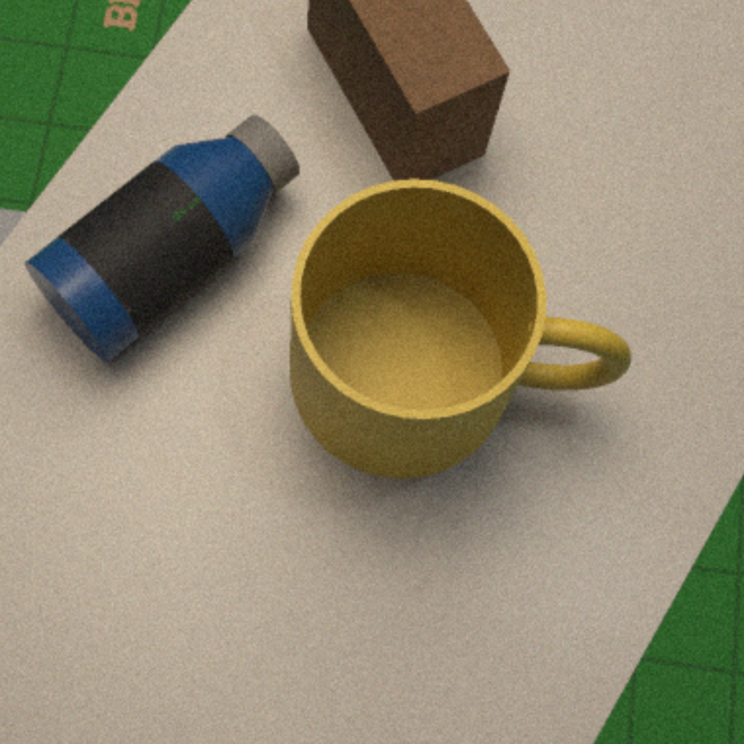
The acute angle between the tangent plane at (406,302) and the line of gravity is 90°.
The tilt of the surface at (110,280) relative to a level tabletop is 23°.
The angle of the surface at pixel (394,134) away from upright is 0°.
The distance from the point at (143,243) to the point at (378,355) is 103 millimetres.
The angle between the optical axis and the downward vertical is 18°.
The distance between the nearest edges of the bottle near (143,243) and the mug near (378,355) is 30 millimetres.
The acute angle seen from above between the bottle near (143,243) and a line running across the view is 43°.
